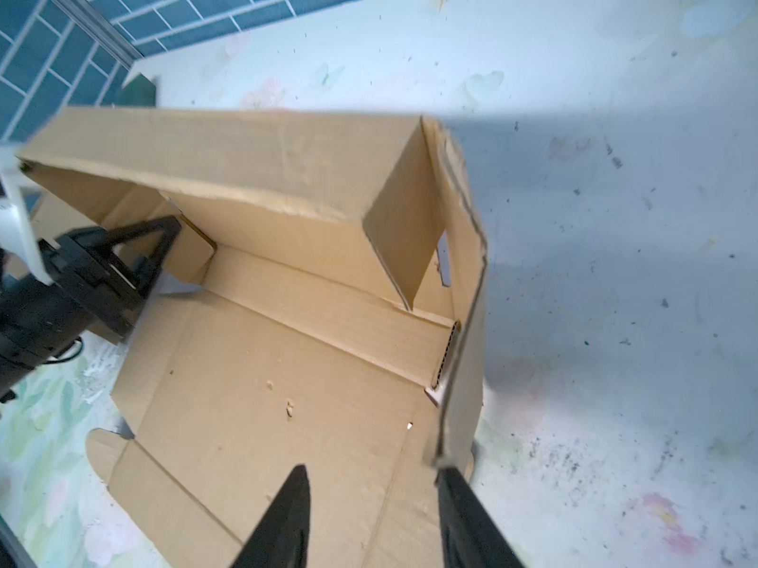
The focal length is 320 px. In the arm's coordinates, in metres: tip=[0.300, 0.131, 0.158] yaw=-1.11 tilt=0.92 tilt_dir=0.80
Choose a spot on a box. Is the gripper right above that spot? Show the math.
Box: at (280, 369)
Where the gripper would land: (450, 454)
Offset right in the image: about -0.146 m
Offset up in the image: about 0.064 m
Image right, in the arm's axes = (cos(yaw), sin(yaw)) = (cos(-1.11), sin(-1.11)) = (0.445, -0.896)
Image up, in the arm's axes = (-sin(yaw), cos(yaw)) = (0.896, 0.445)
Move = offset right * image right + offset up * image up = -0.146 * (0.445, -0.896) + 0.064 * (0.896, 0.445) = (-0.008, 0.159) m
Goal = tip + move = (0.300, 0.131) + (-0.008, 0.159) = (0.292, 0.290) m
Length of the move = sqrt((-0.008)^2 + 0.159^2) = 0.159 m
Lined up (within 0.02 m)? 0.159 >= 0.02, so no
